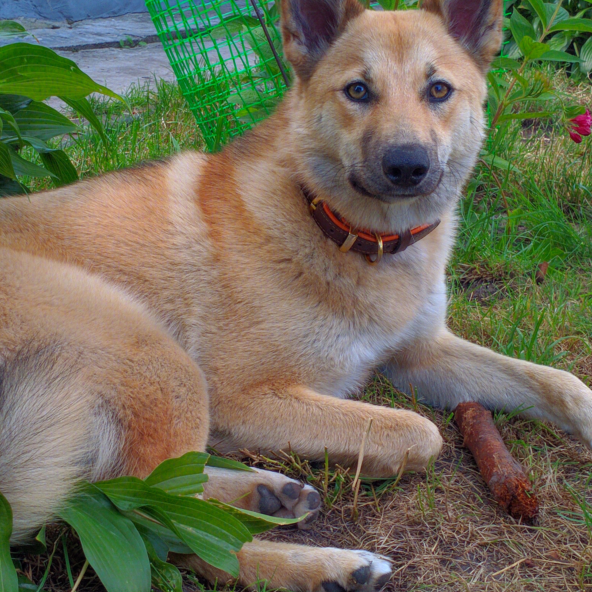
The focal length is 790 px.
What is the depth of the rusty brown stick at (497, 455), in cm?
214.6
